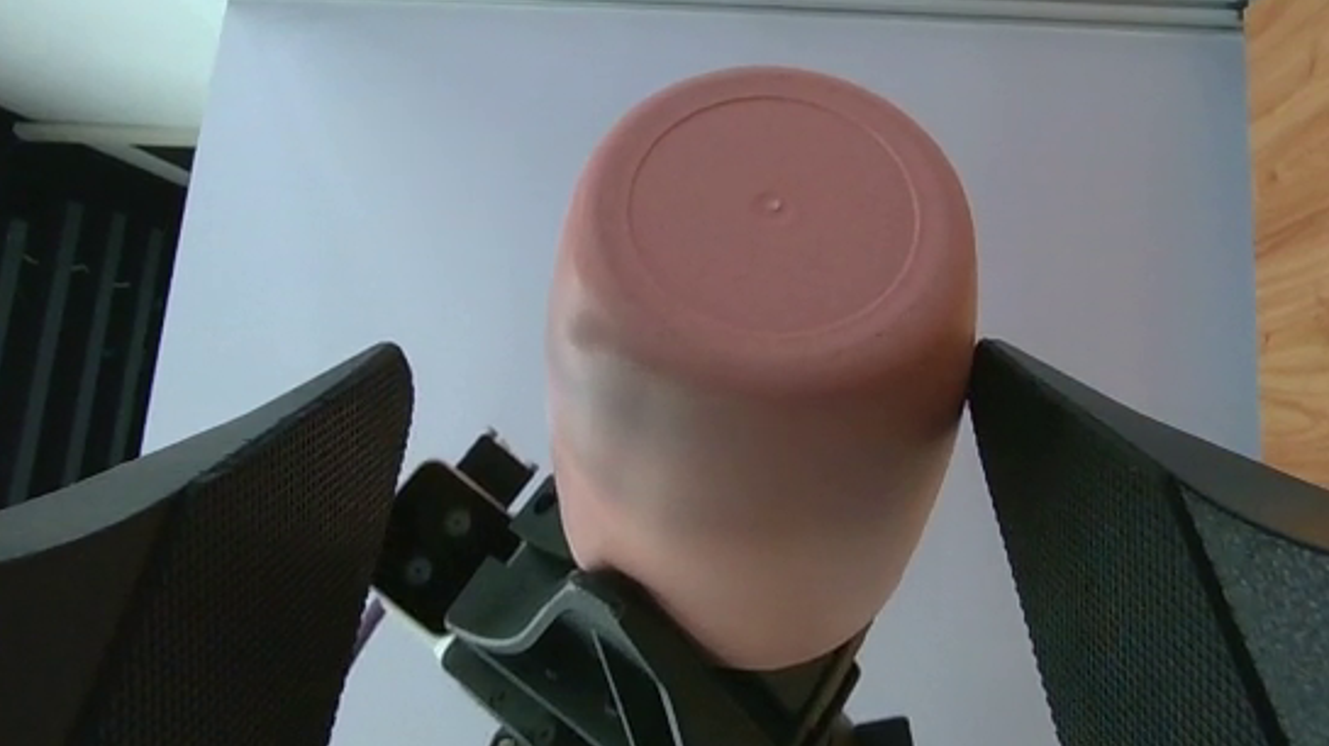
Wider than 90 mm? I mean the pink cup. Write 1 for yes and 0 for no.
0
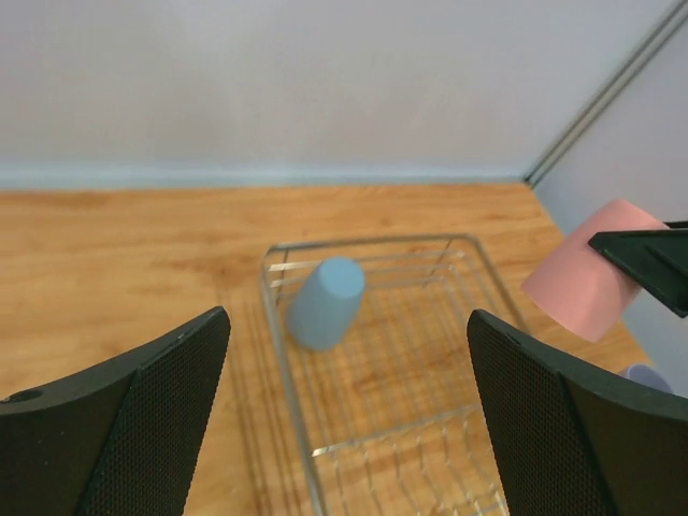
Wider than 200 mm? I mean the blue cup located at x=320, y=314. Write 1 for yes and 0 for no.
0
